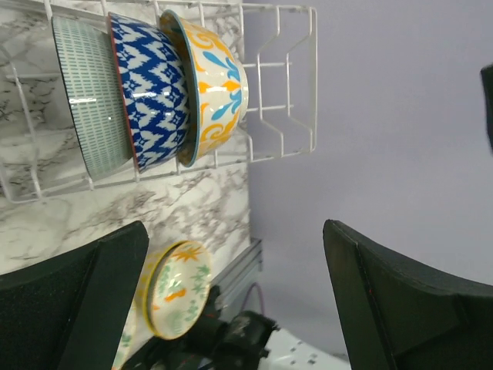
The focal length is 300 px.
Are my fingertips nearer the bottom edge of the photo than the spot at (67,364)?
No.

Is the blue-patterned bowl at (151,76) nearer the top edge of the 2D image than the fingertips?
Yes.

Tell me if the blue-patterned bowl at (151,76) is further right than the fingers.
No.

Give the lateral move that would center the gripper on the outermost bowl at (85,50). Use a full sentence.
The lateral offset of the outermost bowl at (85,50) from the gripper fingertips is 3.5 inches left.

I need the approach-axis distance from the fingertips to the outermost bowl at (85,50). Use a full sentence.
The axial distance from the jaws to the outermost bowl at (85,50) is 3.8 inches.

